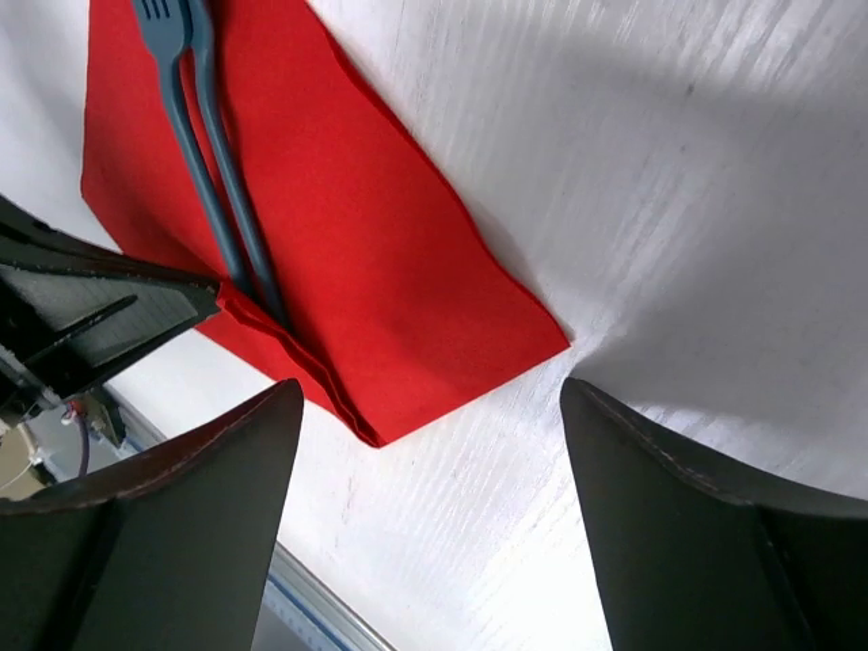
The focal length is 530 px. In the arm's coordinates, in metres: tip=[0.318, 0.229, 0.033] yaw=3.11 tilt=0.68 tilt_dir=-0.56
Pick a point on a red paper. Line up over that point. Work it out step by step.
Red paper: pixel (411, 324)
Going straight down, the gripper lands at: (478, 352)
Error right in the image ≈ -0.026 m
Error up in the image ≈ 0.002 m
Image right, in the arm's axes = (cos(yaw), sin(yaw)) = (cos(3.11), sin(3.11)) = (-1.000, 0.032)
Image up, in the arm's axes = (-sin(yaw), cos(yaw)) = (-0.032, -1.000)
Move = error right · image right + error up · image up = -0.026 · (-1.000, 0.032) + 0.002 · (-0.032, -1.000) = (0.026, -0.003) m
Target = tip + move = (0.318, 0.229) + (0.026, -0.003) = (0.344, 0.226) m
Distance to move = √(0.026² + (-0.003)²) = 0.026 m
Lined up before the move (within 0.02 m)? 0.026 ≥ 0.02, so no
